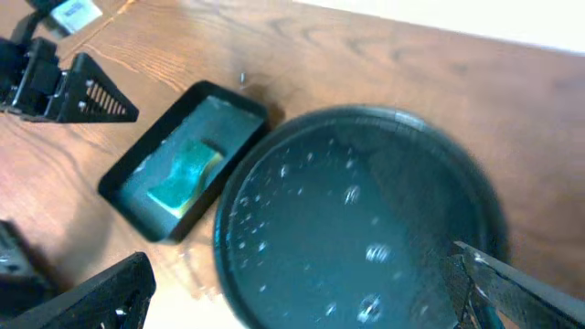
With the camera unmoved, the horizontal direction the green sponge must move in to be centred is right.
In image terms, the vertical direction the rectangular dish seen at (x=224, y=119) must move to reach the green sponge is down.
